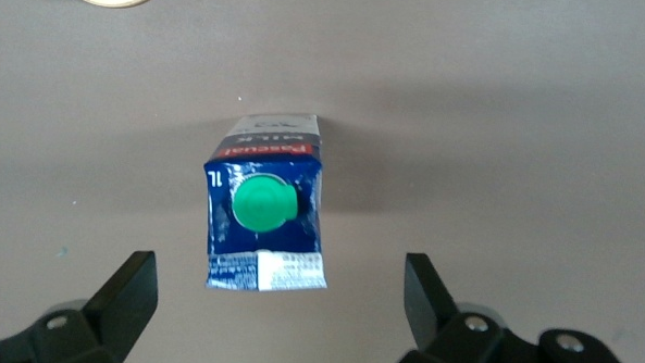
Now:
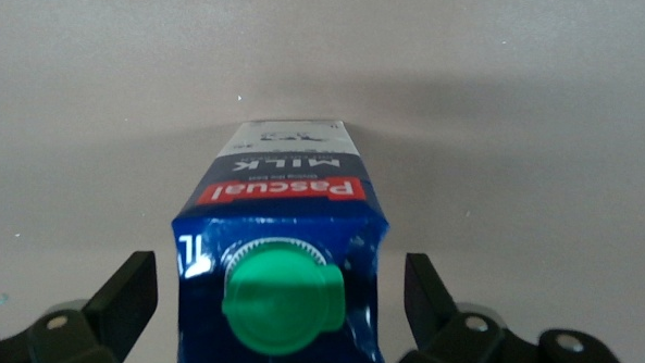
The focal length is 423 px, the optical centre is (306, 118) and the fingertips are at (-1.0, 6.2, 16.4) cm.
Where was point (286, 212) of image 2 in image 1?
[266, 160]
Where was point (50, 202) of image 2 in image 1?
[99, 177]
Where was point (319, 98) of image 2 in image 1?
[299, 98]
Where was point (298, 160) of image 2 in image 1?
[277, 136]
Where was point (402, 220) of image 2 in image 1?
[363, 188]
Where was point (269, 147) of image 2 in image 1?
[259, 130]
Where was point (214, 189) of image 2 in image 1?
[226, 150]
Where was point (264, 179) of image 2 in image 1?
[255, 145]
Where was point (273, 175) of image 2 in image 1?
[260, 143]
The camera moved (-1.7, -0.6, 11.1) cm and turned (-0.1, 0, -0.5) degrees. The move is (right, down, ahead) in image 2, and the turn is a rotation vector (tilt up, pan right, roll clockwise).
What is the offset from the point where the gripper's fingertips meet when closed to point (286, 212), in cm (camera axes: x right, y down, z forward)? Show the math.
Same point in image 1: (266, 160)
Lens distortion: small
With the camera's turn undone = (266, 160) rotated by (0.1, 0, 0.5) degrees = (266, 159)
Parallax in y = 159 − 212 = -53 px
Pixels from centre = 159 − 118 = 41 px
Depth = (focal length × move down − pixels from centre × move ahead) / parallax = (423 × (-0.6) − 41 × 11.1) / (-53) = (-253.8 − 455.1) / (-53) = -708.9 / (-53) = 13.4 cm
Right of the camera = (x − centre x) × depth / focal length = (286 − 306) × 13.4 / 423 = -0.6 cm
Down from the camera = (y − centre y) × depth / focal length = (212 − 118) × 13.4 / 423 = 3.0 cm
Offset = (right, down, depth) − fingertips = (-0.6, 3.0, 13.4) − (-1.0, 6.2, 16.4) = (0.4, -3.2, -3.0) cm
Would the fingertips close on that exact spot? no
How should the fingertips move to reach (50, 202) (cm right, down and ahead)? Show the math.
Same point in image 1: (99, 177)
Lens distortion: small
With the camera's turn undone = (99, 177) rotated by (0.1, 0, 0.5) degrees = (99, 174)
Parallax in x = 99 − 50 = 49 px
Pixels from centre = 99 − 306 = -207 px
Depth = (focal length × move right − pixels from centre × move ahead) / parallax = (423 × (-1.7) − (-207) × 11.1) / 49 = (-719.1 − (-2297.7)) / 49 = 1578.6 / 49 = 32.2 cm
Right of the camera ≈ -19.7 cm
Down from the camera ≈ 6.5 cm
Offset = (right, down, depth) − fingertips = (-19.7, 6.5, 32.2) − (-1.0, 6.2, 16.4) = (-18.7, 0.3, 15.8) cm
Would the fingertips close on that exact spot? no
